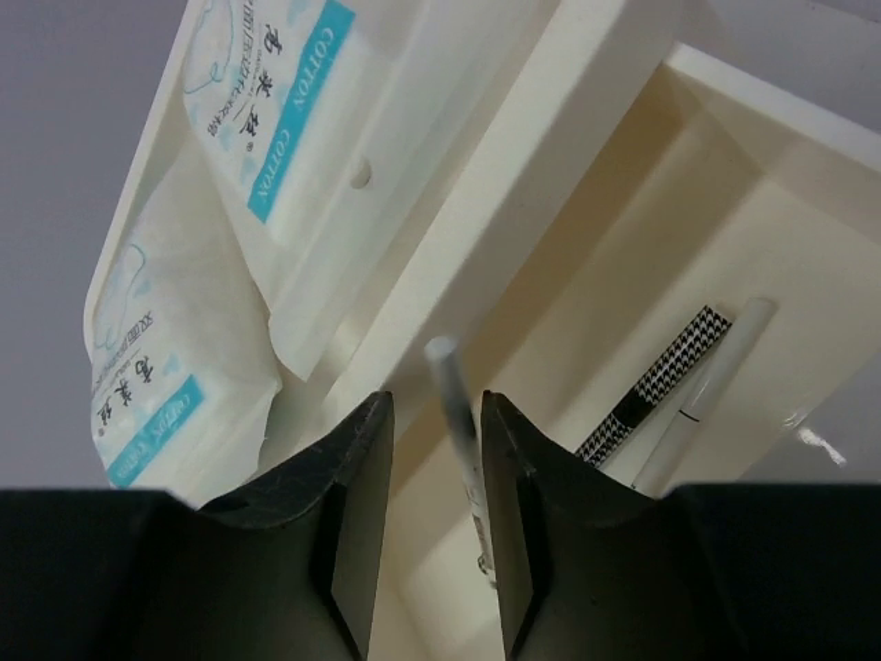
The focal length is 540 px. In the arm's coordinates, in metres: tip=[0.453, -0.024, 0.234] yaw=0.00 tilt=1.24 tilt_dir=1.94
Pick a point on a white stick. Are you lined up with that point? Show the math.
White stick: at (448, 365)
Spot straight below the gripper: (452, 405)
Error right in the picture ≈ 0.009 m
Error up in the picture ≈ 0.010 m
Picture right, in the arm's axes = (cos(yaw), sin(yaw)) = (cos(0.00), sin(0.00)) = (1.000, 0.000)
Picture up, in the arm's axes = (-sin(yaw), cos(yaw)) = (0.000, 1.000)
Move = error right · picture right + error up · picture up = 0.009 · (1.000, 0.000) + 0.010 · (0.000, 1.000) = (0.009, 0.010) m
New position = tip + move = (0.453, -0.024) + (0.009, 0.010) = (0.462, -0.014) m
Distance to move = √(0.009² + 0.010²) = 0.013 m
Lined up (within 0.02 m)? 0.013 < 0.02, so yes
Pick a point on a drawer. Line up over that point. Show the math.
Drawer: at (716, 179)
Spot straight below the gripper: (452, 405)
Error right in the picture ≈ 0.056 m
Error up in the picture ≈ 0.072 m
Picture right, in the arm's axes = (cos(yaw), sin(yaw)) = (cos(0.00), sin(0.00)) = (1.000, 0.000)
Picture up, in the arm's axes = (-sin(yaw), cos(yaw)) = (0.000, 1.000)
Move = error right · picture right + error up · picture up = 0.056 · (1.000, 0.000) + 0.072 · (0.000, 1.000) = (0.056, 0.072) m
New position = tip + move = (0.453, -0.024) + (0.056, 0.072) = (0.509, 0.048) m
Distance to move = √(0.056² + 0.072²) = 0.091 m
Lined up already (within 0.02 m)? 0.091 ≥ 0.02, so no
